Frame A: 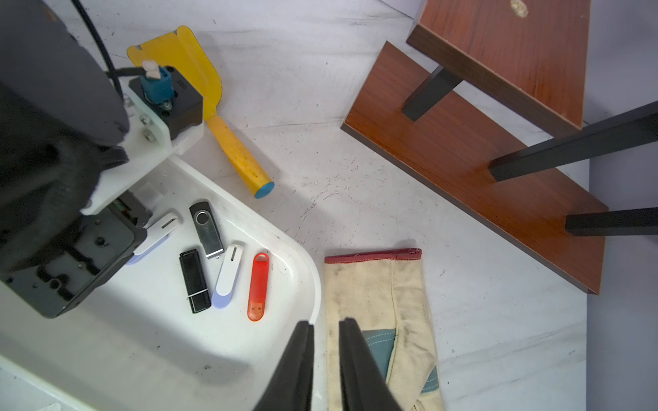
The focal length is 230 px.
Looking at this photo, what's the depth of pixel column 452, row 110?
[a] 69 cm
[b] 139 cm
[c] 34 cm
c
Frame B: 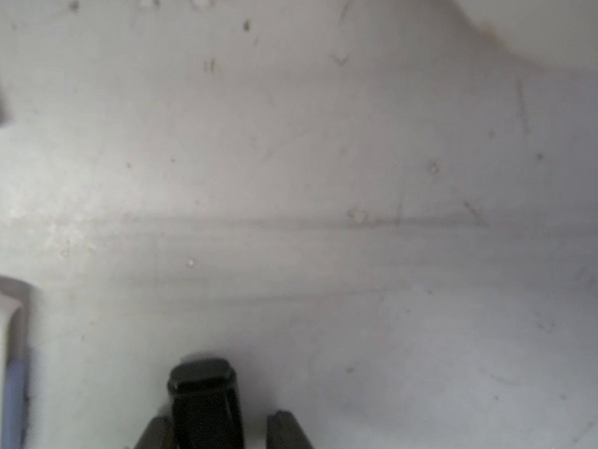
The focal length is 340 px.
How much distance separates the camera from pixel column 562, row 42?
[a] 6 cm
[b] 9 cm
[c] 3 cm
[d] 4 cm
b
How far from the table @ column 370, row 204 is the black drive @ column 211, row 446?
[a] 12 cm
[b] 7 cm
b
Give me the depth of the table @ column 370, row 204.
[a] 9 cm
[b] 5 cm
a
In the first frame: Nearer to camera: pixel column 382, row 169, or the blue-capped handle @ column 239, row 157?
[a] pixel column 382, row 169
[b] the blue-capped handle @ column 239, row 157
b
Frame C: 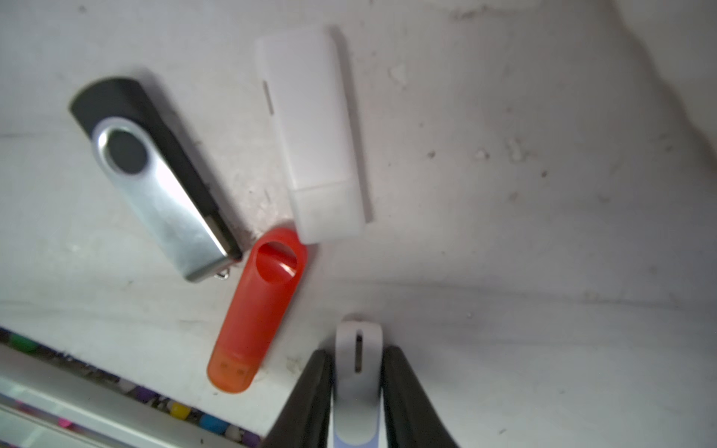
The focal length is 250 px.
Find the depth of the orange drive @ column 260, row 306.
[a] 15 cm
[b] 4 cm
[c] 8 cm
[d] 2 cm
c
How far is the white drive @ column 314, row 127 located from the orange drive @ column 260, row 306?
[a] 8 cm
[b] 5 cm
b
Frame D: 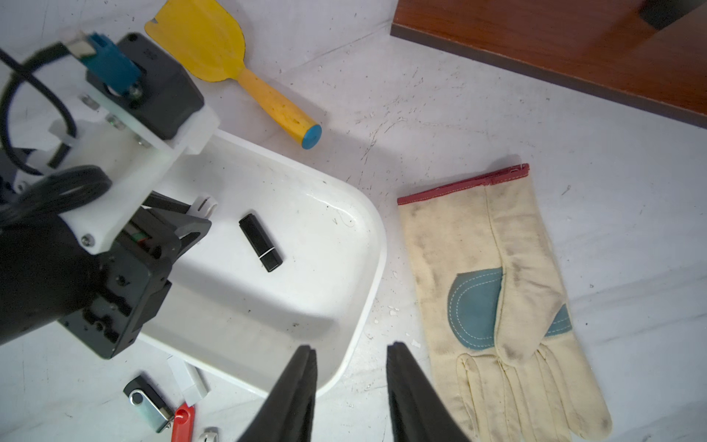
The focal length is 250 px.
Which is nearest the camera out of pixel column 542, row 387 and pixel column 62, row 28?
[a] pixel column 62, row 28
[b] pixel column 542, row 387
b
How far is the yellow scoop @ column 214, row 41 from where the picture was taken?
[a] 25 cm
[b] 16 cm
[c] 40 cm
a
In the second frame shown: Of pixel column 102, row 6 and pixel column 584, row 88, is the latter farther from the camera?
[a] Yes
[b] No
a
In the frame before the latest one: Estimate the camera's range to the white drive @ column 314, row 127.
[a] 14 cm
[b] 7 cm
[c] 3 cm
b
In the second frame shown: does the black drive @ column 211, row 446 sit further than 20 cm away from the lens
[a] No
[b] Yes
a
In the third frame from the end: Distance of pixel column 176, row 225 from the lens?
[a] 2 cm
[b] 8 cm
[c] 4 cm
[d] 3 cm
b
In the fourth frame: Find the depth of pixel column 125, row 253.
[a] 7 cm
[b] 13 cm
b
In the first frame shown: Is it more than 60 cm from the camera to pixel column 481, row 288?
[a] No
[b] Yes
a
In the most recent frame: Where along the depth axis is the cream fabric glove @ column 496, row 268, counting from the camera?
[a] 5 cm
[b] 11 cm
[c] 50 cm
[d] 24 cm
d
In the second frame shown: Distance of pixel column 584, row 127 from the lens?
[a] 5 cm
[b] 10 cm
b
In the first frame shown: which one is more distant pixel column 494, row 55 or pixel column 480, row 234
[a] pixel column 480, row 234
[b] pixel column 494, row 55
a
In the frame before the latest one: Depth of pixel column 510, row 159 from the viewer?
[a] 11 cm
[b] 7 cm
b
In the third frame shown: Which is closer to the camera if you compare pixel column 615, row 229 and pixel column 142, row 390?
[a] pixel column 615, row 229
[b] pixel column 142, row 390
a
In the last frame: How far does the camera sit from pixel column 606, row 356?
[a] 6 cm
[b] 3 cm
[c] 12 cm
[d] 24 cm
d
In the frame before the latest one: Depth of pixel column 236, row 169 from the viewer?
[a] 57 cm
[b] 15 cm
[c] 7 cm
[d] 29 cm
c
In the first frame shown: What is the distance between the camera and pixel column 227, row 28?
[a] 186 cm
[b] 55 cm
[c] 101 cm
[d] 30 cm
d
